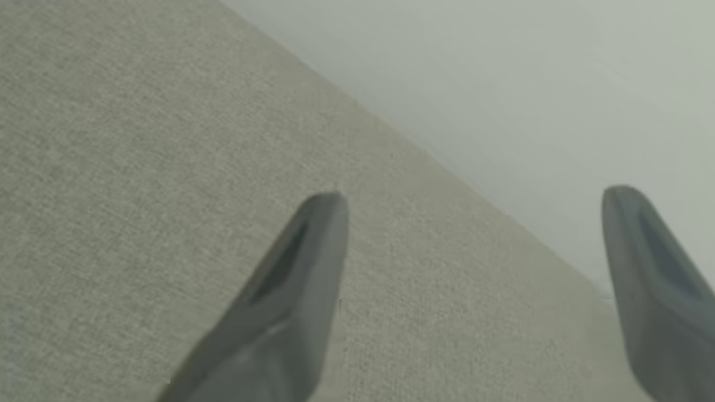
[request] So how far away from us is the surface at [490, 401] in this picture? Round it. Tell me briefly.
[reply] About 13 inches.
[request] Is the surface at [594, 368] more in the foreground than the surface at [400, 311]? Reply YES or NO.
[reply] NO
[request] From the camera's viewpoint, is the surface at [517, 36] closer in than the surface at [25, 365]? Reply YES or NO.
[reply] NO
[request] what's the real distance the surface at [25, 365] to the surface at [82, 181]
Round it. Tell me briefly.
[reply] That's roughly 3 inches.
